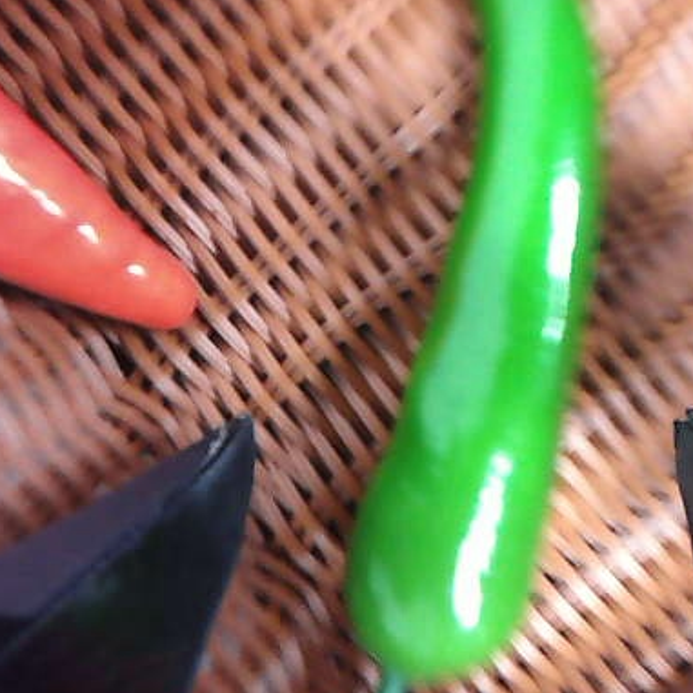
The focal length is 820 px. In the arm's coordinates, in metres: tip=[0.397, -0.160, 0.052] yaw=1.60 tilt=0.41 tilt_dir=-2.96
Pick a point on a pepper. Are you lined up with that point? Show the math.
Pepper: pixel (492, 310)
Where the gripper would land: (470, 435)
Error right in the image ≈ 0.004 m
Error up in the image ≈ 0.021 m
Image right, in the arm's axes = (cos(yaw), sin(yaw)) = (cos(1.60), sin(1.60)) = (-0.029, 1.000)
Image up, in the arm's axes = (-sin(yaw), cos(yaw)) = (-1.000, -0.029)
Move = error right * image right + error up * image up = 0.004 * (-0.029, 1.000) + 0.021 * (-1.000, -0.029) = (-0.021, 0.003) m
Goal = tip + move = (0.397, -0.160) + (-0.021, 0.003) = (0.376, -0.157) m
Distance to move = sqrt((-0.021)^2 + 0.003^2) = 0.021 m
Lined up (within 0.02 m)? 0.021 >= 0.02, so no
